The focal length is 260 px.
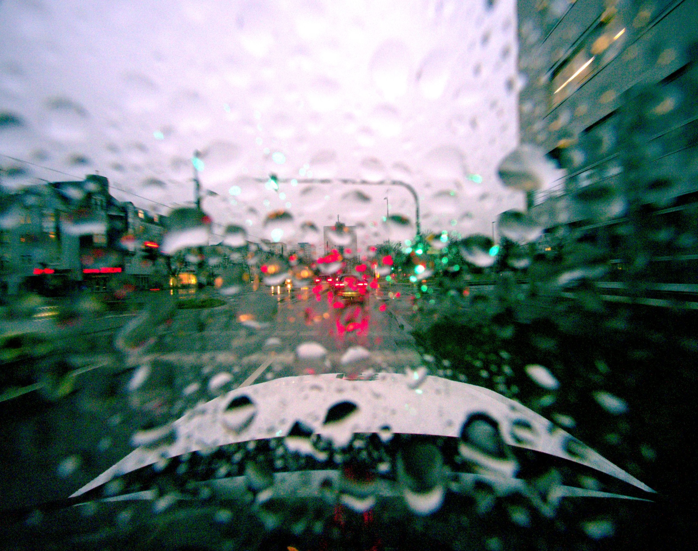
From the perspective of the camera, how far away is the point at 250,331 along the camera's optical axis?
7.19m

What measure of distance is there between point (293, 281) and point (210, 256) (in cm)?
4200

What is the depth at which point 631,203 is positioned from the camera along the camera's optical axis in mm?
8729

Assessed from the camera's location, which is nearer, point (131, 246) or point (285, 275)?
point (285, 275)

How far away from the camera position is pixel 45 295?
4095 mm

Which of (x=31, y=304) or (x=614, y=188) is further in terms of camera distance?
(x=614, y=188)

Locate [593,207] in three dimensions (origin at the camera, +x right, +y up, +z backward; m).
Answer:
(9.43, 2.59, -10.27)

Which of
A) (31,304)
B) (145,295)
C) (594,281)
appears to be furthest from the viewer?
(145,295)

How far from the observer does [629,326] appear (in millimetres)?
5456

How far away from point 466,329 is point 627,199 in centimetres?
820

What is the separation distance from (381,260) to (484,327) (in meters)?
42.6

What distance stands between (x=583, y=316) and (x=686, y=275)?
396cm

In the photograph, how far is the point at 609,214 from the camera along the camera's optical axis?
32.8 ft

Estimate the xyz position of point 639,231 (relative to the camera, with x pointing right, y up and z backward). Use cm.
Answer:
(934, 136, -852)

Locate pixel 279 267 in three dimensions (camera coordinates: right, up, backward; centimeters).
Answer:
(-1321, 110, -4637)

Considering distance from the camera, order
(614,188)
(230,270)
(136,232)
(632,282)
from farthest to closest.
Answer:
(230,270) > (136,232) > (614,188) > (632,282)

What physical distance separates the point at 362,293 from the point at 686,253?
35.2 ft

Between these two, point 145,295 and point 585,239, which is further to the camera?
point 145,295

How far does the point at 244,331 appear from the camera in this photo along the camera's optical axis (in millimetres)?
7258

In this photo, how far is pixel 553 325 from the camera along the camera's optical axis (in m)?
5.87

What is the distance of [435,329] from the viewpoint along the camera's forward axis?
6.43 m

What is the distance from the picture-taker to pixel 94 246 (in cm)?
4299

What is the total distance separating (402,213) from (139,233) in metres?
61.6
